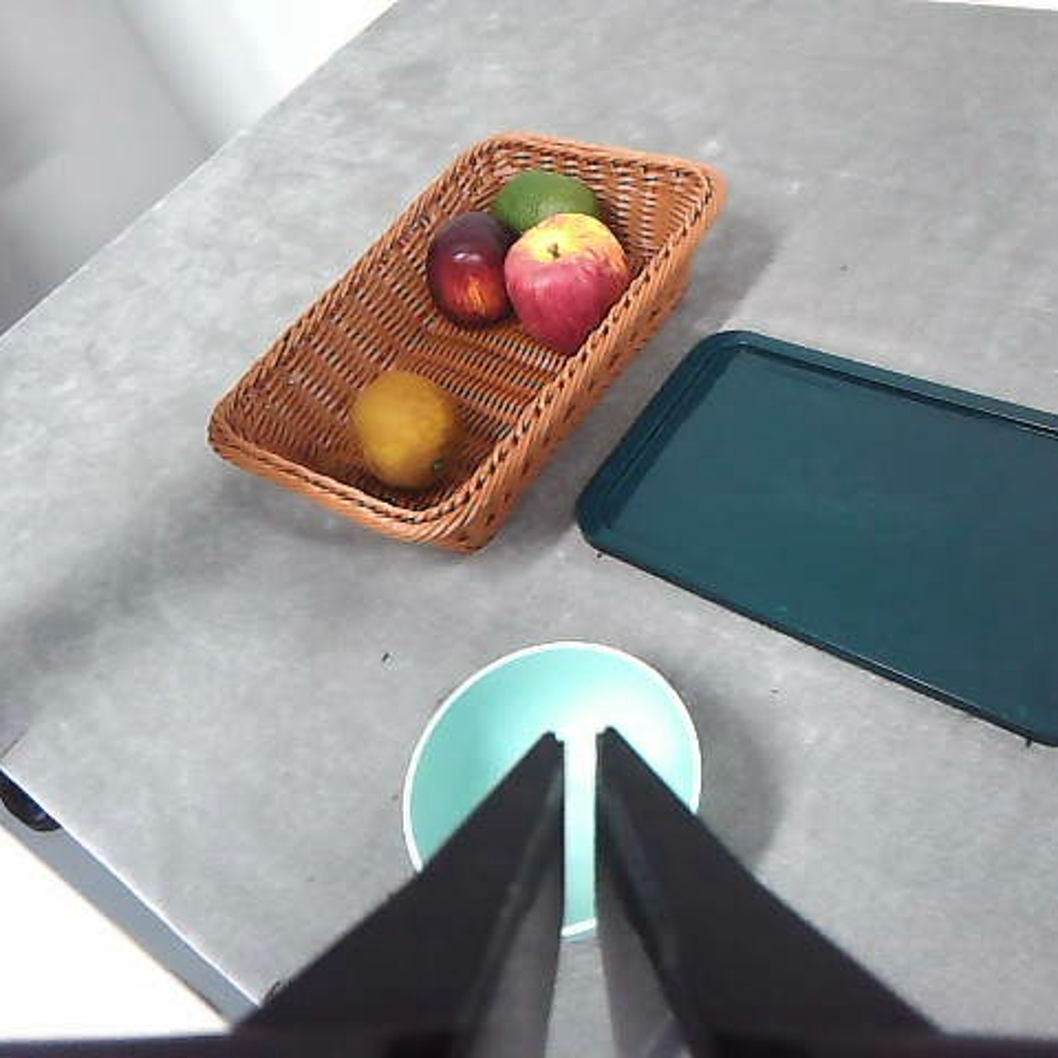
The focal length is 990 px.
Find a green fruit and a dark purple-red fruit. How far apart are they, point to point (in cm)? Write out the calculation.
Green fruit: pixel (547, 199), depth ≈ 60.7 cm
Dark purple-red fruit: pixel (466, 265), depth ≈ 59.4 cm
Gap across the image ≈ 6.5 cm
Depth gap = 60.7 − 59.4 = 1.3 cm
Total distance = √(gap across the image² + depth gap²) = √(6.5² + 1.3²) = 6.6 cm
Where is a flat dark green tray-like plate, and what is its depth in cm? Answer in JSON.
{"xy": [900, 532], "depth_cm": 47.5}
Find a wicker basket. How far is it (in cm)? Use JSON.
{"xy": [327, 430], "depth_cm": 61.5}
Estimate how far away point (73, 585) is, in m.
0.600
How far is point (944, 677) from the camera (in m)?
0.428
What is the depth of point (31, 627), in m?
0.587
